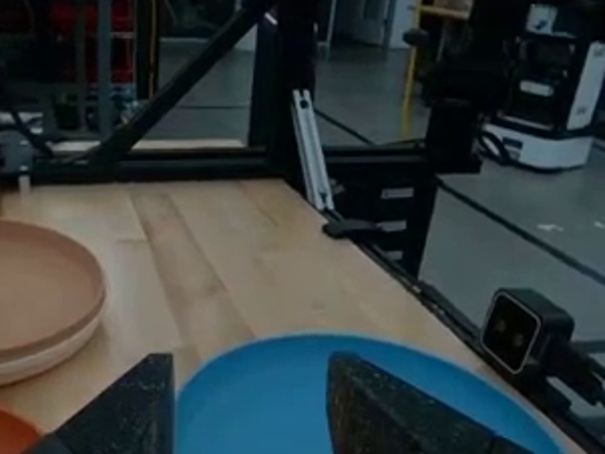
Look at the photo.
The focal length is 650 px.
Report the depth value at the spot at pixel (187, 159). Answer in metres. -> 0.786 metres
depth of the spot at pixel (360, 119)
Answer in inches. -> 145.5 inches
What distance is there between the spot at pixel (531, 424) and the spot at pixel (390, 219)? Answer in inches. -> 21.2 inches
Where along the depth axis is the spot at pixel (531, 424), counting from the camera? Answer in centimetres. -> 36.0 centimetres
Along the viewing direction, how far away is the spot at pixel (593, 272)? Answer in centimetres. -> 279.3 centimetres
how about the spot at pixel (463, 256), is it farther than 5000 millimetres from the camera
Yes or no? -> no
